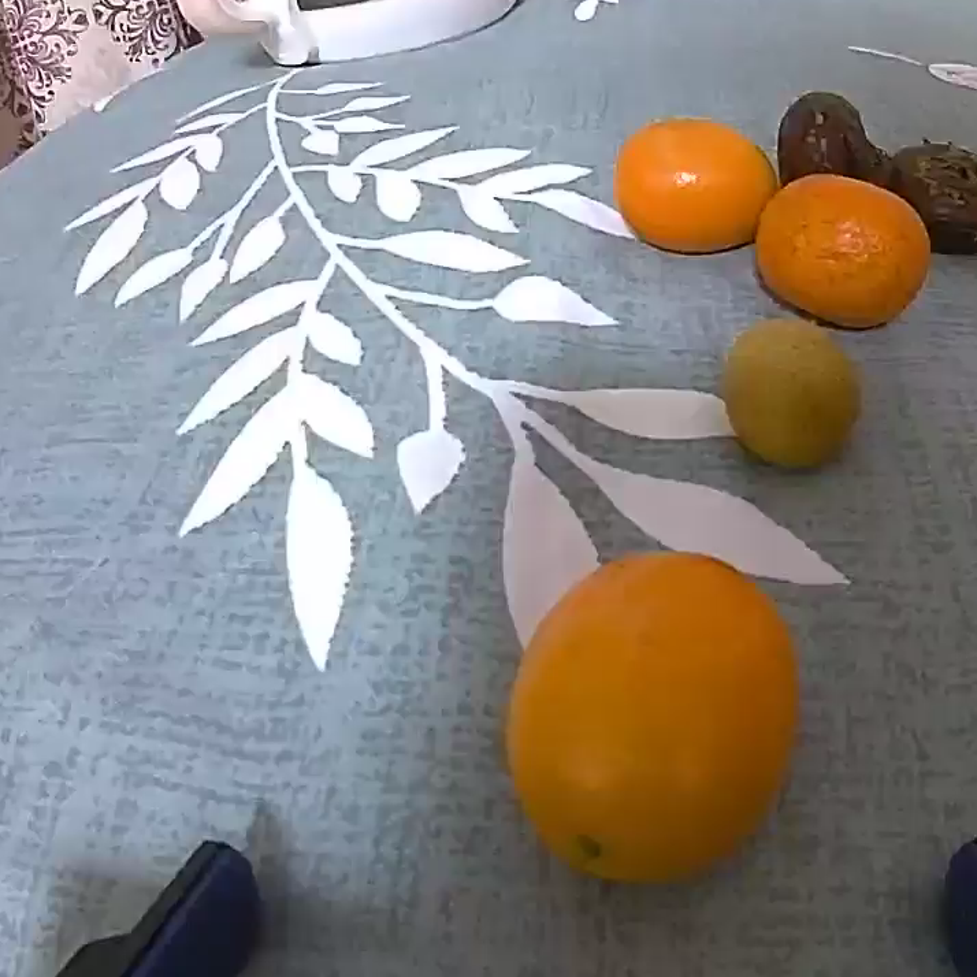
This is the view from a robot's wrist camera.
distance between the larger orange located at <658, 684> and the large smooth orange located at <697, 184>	0.144m
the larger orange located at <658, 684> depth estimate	0.094m
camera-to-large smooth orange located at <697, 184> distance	0.183m
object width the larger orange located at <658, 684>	0.035m
